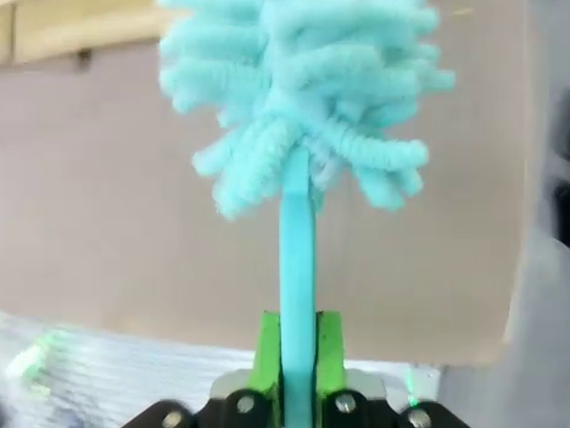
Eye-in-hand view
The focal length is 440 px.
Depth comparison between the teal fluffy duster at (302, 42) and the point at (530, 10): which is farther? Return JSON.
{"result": "point at (530, 10)"}
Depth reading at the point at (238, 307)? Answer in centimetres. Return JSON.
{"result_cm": 62.5}
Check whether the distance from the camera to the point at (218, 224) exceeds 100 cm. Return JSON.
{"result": false}
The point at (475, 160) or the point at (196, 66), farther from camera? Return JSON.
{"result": "point at (475, 160)"}
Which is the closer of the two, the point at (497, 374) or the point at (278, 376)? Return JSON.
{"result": "point at (278, 376)"}
